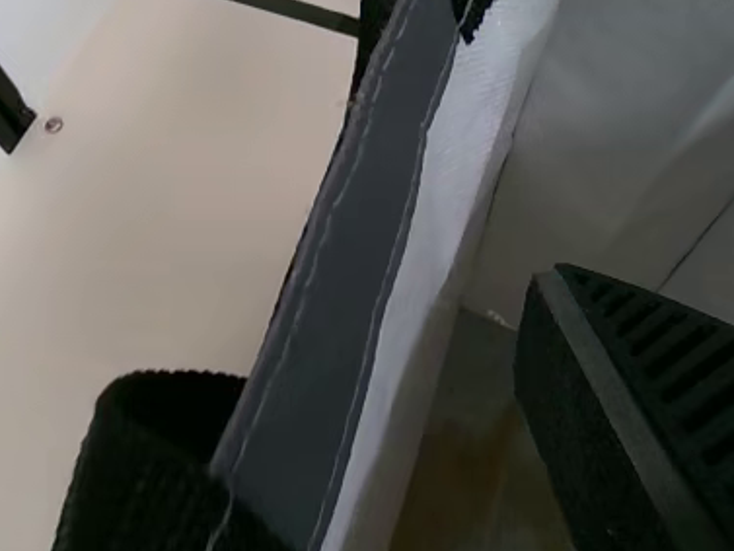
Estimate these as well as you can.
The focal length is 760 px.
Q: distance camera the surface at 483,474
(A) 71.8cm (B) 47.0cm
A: B
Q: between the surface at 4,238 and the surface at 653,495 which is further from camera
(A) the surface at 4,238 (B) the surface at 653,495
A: A
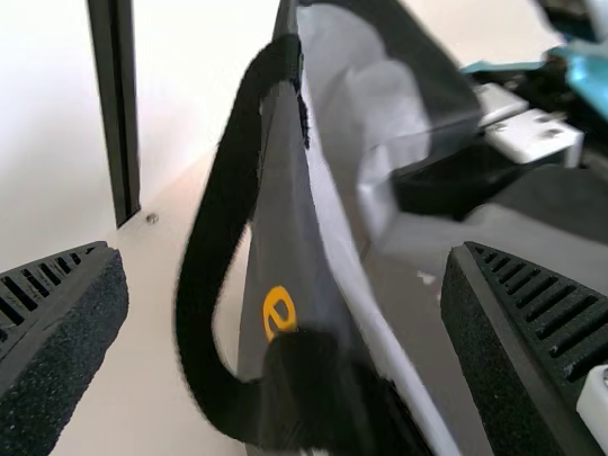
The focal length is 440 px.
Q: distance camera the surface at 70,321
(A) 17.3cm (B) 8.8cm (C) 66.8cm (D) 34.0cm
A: B
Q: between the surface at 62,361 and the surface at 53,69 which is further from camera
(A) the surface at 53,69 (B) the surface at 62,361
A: A
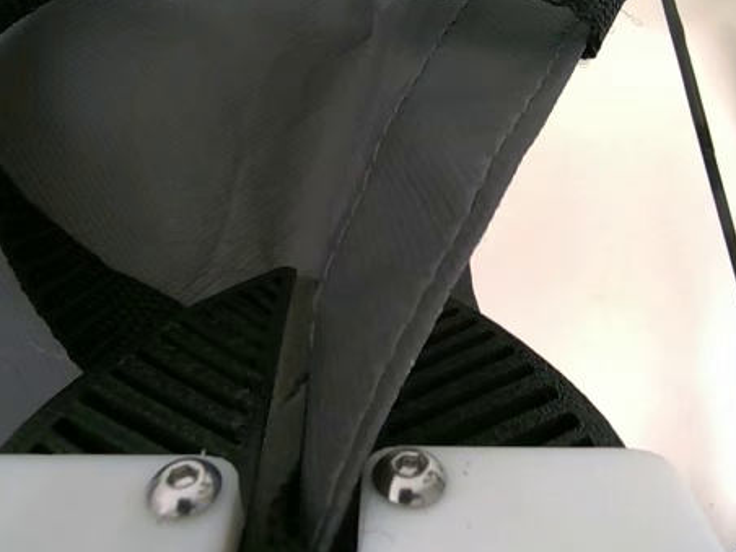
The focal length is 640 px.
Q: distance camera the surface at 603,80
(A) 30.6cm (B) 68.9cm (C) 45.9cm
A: C
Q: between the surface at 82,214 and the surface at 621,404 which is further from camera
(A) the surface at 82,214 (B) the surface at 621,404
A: B
